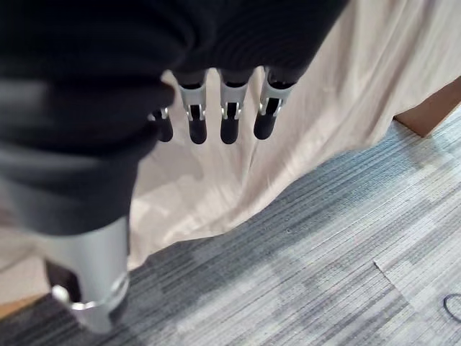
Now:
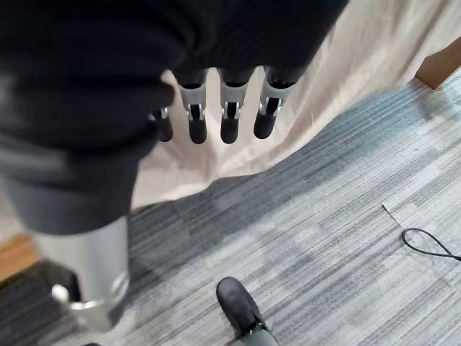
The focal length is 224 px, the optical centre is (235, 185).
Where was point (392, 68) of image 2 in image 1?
on the gripper
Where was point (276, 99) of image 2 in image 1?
on the gripper
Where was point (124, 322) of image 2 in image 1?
out of view
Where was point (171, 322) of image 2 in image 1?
out of view
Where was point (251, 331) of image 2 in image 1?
out of view
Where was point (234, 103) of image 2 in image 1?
on the gripper
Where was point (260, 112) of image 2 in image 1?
on the gripper
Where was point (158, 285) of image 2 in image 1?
out of view
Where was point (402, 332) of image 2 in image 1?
out of view
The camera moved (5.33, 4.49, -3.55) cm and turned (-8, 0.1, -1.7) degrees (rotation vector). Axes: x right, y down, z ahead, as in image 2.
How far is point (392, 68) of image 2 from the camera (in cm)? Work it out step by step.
In image 1: it moves with the camera, so can't triangulate
Depth by eye ≈ 4.4 cm
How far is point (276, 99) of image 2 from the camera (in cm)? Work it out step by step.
In image 1: it moves with the camera, so can't triangulate
Depth by eye ≈ 15.1 cm
